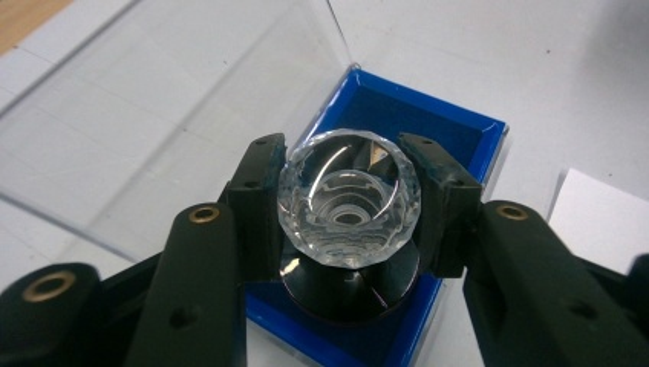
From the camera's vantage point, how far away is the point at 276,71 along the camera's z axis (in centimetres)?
20.4

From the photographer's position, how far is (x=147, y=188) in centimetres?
17.2

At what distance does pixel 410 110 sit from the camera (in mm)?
168

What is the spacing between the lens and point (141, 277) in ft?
0.234

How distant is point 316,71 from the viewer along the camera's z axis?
20.2 centimetres

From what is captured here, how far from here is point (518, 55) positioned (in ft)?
0.652

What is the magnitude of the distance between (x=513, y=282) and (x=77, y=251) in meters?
0.184

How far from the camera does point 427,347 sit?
132 mm

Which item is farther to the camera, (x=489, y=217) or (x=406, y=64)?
(x=406, y=64)

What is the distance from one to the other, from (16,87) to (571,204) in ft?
1.068

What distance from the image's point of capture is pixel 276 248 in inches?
3.42

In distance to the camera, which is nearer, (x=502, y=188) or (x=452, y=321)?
(x=452, y=321)

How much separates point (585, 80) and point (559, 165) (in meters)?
0.063

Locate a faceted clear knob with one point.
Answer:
(349,199)

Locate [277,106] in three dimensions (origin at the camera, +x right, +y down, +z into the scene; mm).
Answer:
(-27, -45, 192)

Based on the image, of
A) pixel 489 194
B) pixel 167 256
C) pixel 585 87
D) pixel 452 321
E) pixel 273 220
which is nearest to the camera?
pixel 167 256

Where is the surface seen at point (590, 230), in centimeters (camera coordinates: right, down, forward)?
(12.0, 2.1, 14.9)
